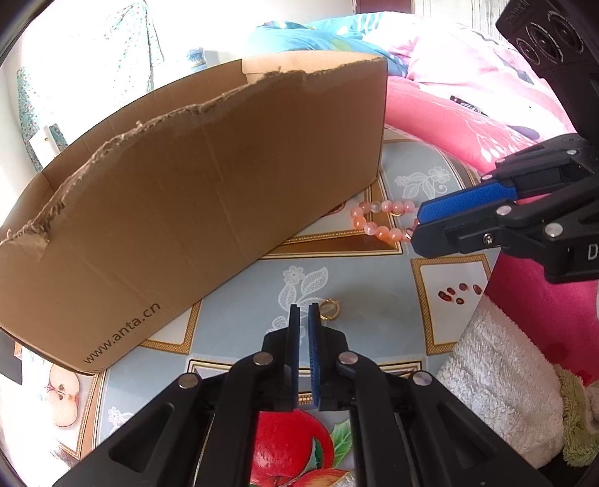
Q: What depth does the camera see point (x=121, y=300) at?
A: 9.7 cm
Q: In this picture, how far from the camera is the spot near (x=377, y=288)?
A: 13.6 cm
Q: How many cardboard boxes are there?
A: Just one
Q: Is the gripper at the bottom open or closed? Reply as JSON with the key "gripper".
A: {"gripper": "open"}
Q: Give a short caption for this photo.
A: Robot grippers reaching for small jewellery
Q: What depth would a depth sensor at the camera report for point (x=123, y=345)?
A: 11.1 cm
